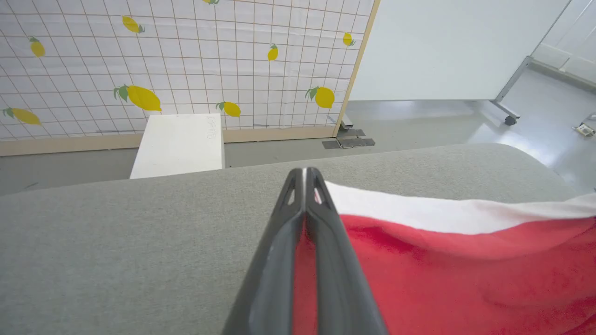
How far is the white backdrop at (186, 60) from where the picture was taken? Answer in a sentence.
Along the camera's viewing axis, the white backdrop at (186, 60) is 62.3 cm out.
Could you estimate how far the spot at (342, 105) is from the camera? Answer in a sentence.
Along the camera's viewing axis, the spot at (342, 105) is 87.0 cm out.
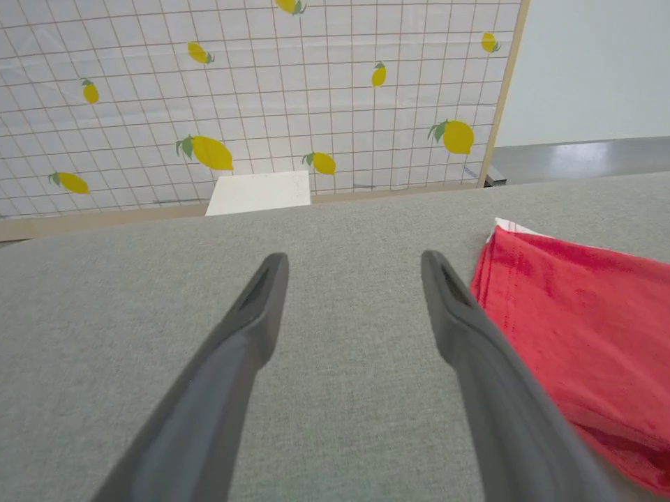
How far is the spot at (445, 140) from where the picture was taken? Answer in a sentence.
Along the camera's viewing axis, the spot at (445, 140) is 80.3 cm out.
Could you estimate how far the red cloth at (631, 335) is from the camera? Answer in a sentence.
Along the camera's viewing axis, the red cloth at (631, 335) is 19.0 cm out.
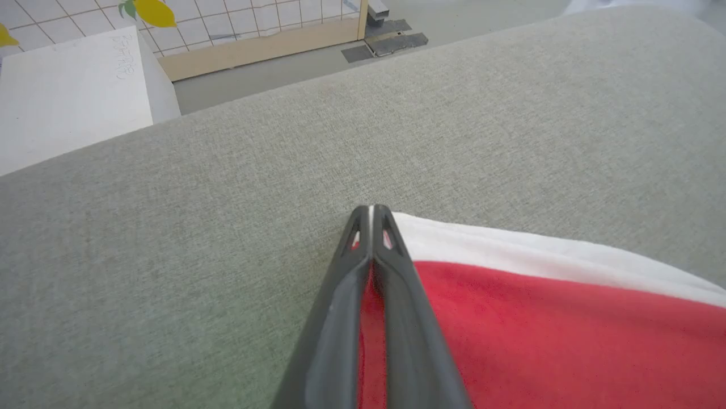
How far is the wooden strip at (261, 48) from where the picture was taken? Answer in a sentence.
Along the camera's viewing axis, the wooden strip at (261, 48) is 61.4 cm out.
Could you estimate how far the spot at (560, 342) is from the camera? Answer in a sentence.
Along the camera's viewing axis, the spot at (560, 342) is 10.7 cm out.
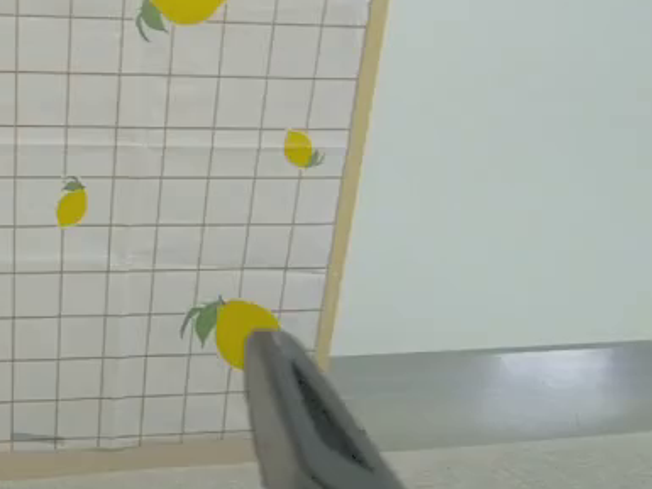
How far is the spot at (647, 178) from where the picture was taken? Answer in a sentence.
Along the camera's viewing axis, the spot at (647, 178) is 131.6 cm out.
Could you estimate how far the spot at (354, 112) is from the camera? Answer in a sentence.
Along the camera's viewing axis, the spot at (354, 112) is 88.1 cm out.
